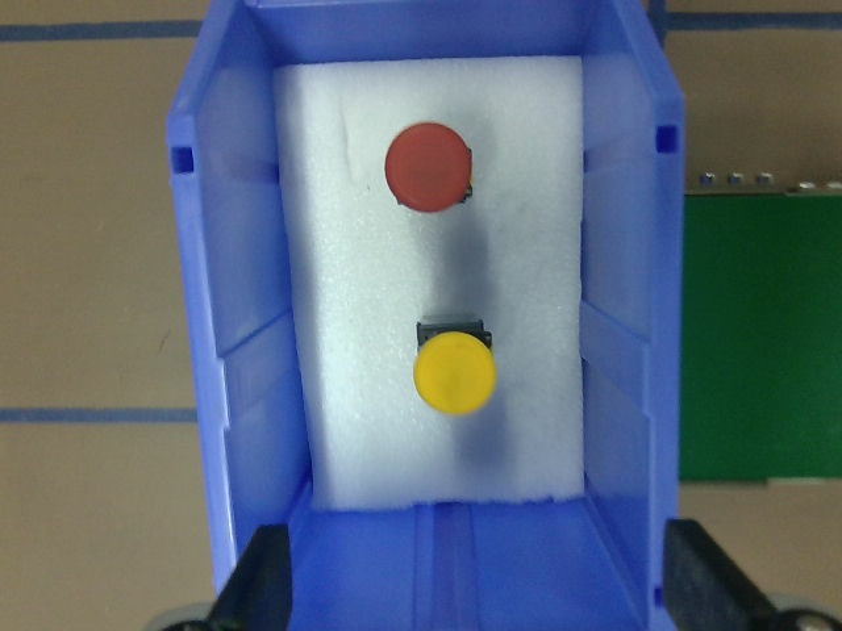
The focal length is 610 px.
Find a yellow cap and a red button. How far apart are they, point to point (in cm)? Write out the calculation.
Yellow cap: pixel (454, 364), depth ≈ 27.7 cm
Red button: pixel (428, 158), depth ≈ 26.2 cm
Offset across the image ≈ 9.1 cm
Depth offset = 27.7 − 26.2 = 1.5 cm
Distance = √(offset across the image² + depth offset²) = √(9.1² + 1.5²) = 9.2 cm
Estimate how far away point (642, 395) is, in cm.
25.5
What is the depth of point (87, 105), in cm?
36.8
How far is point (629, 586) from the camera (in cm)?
28.9
